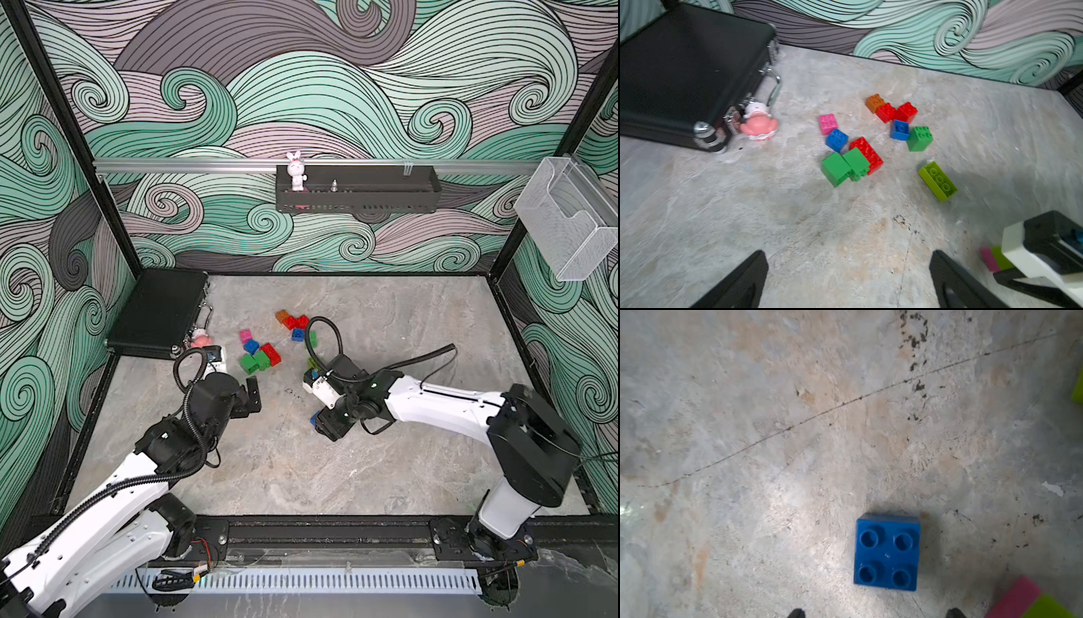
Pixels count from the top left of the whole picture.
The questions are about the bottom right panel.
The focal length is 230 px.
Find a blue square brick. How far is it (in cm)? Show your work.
Position in the image: (886, 552)
Edge pixels: (854, 549), (919, 554)
Apparent size = sqrt((919 - 854)**2 + (554 - 549)**2) = 65 px
Physical size ~ 3.1 cm
Distance = focal length * physical size / apparent size = 230 * 3.1 / 65 = 11.0 cm
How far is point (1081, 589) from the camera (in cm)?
11.9
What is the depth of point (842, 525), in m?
0.13
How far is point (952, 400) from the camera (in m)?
0.12
